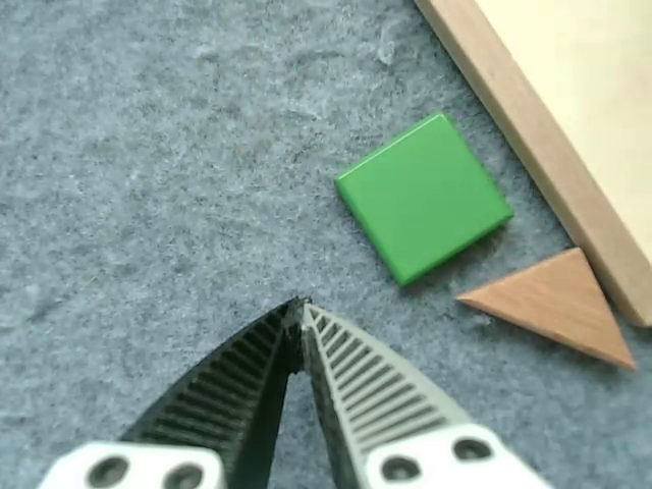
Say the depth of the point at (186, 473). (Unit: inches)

2.8 inches

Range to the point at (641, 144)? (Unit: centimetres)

12.4 centimetres

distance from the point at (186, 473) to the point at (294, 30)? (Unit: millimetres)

119 millimetres

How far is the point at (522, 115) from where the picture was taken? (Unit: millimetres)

121 millimetres

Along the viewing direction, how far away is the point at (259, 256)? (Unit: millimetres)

135 millimetres

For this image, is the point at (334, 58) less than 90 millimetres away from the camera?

nope

